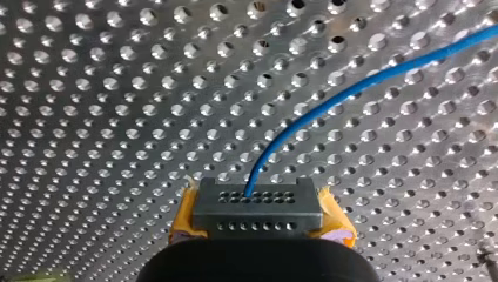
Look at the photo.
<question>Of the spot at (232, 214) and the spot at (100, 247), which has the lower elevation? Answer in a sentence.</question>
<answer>The spot at (100, 247) is lower.</answer>
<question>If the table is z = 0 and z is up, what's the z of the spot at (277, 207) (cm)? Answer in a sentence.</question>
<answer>It's 10.8 cm up.</answer>
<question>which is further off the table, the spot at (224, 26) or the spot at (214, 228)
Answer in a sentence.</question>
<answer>It's the spot at (214, 228).</answer>
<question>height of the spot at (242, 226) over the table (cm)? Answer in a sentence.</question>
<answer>It's 11.4 cm up.</answer>
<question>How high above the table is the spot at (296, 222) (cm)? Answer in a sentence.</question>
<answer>It's 11.1 cm up.</answer>
